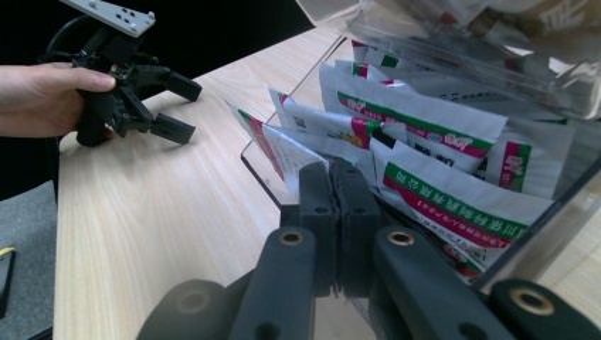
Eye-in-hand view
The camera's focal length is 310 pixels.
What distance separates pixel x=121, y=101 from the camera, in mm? approximately 292 millimeters
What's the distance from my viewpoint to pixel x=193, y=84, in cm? approximately 40.1 centimeters
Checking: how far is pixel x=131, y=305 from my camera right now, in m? approximately 0.207 meters
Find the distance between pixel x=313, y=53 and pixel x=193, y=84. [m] approximately 0.178 meters
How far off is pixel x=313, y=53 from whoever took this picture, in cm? approximately 45.3 centimeters
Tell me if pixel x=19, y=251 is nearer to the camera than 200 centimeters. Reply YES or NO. YES
